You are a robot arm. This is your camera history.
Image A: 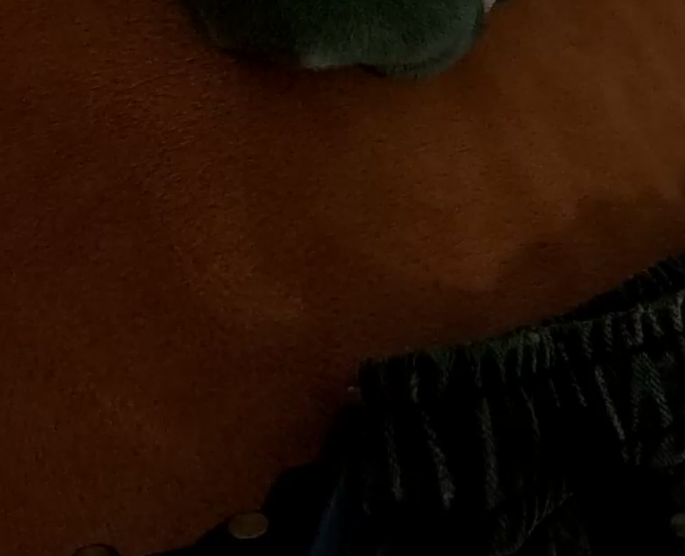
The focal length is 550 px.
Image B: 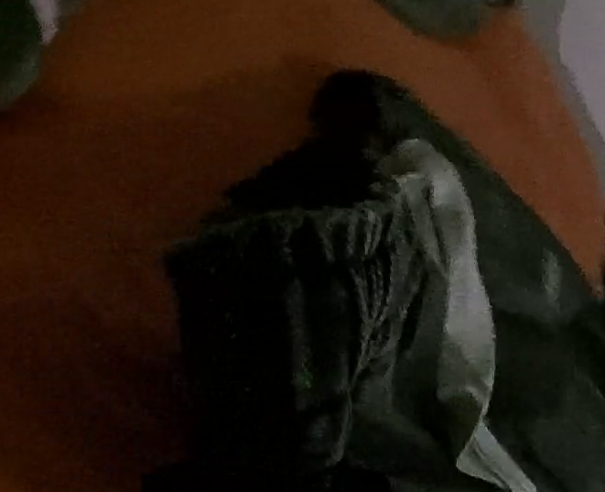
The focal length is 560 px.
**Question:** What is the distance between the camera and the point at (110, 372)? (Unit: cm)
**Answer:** 22.2 cm

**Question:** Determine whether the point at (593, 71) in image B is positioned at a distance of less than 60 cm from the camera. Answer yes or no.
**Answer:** No

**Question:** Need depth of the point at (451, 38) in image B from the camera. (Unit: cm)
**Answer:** 58.7 cm

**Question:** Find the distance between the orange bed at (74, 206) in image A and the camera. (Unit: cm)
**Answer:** 11.5 cm

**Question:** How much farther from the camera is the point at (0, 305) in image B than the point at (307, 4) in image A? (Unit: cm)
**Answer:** 7.4 cm

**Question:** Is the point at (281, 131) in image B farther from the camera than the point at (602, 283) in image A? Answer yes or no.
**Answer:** Yes

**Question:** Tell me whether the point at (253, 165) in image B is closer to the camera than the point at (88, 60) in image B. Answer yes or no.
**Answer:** No

